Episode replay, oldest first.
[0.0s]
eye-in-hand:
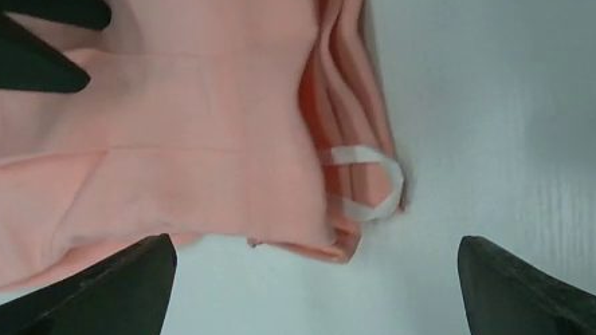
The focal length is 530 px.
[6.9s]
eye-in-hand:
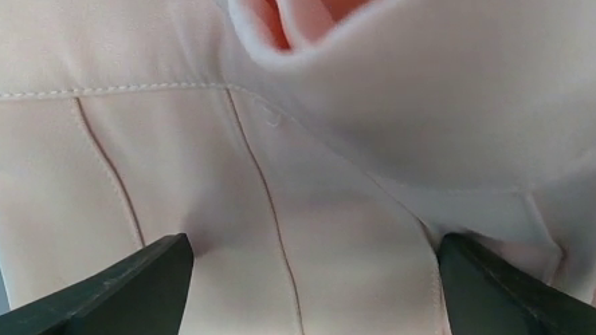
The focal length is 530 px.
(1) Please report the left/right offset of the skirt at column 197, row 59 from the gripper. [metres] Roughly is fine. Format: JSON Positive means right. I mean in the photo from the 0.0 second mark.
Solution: {"right_m": -0.05}
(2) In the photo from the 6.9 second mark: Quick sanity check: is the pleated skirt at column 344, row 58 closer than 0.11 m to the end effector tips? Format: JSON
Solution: {"estimate": true}
